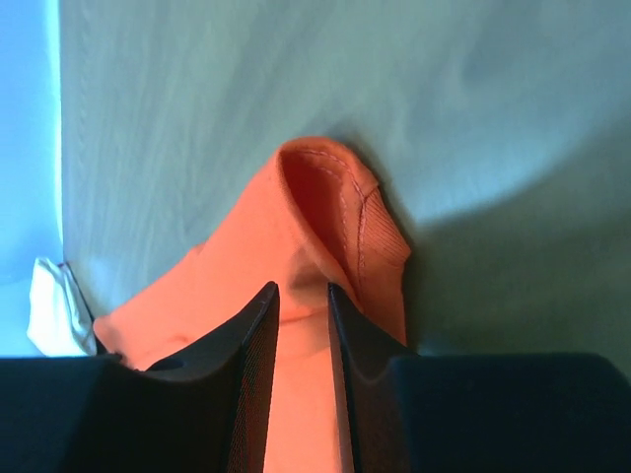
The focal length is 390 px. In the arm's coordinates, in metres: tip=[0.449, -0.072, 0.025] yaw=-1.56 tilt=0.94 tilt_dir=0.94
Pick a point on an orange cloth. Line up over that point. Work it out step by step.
Orange cloth: pixel (310, 224)
Where the gripper would land: (308, 287)
Gap right in the picture ≈ 0.003 m
Gap up in the picture ≈ 0.026 m
Picture right, in the arm's axes = (cos(yaw), sin(yaw)) = (cos(-1.56), sin(-1.56)) = (0.011, -1.000)
Picture up, in the arm's axes = (-sin(yaw), cos(yaw)) = (1.000, 0.011)
Move = gap right × picture right + gap up × picture up = 0.003 × (0.011, -1.000) + 0.026 × (1.000, 0.011) = (0.026, -0.003) m
New position = tip + move = (0.449, -0.072) + (0.026, -0.003) = (0.475, -0.075) m
Length of the move = √(0.026² + (-0.003)²) = 0.026 m
Already lined up (within 0.02 m)? 0.026 ≥ 0.02, so no
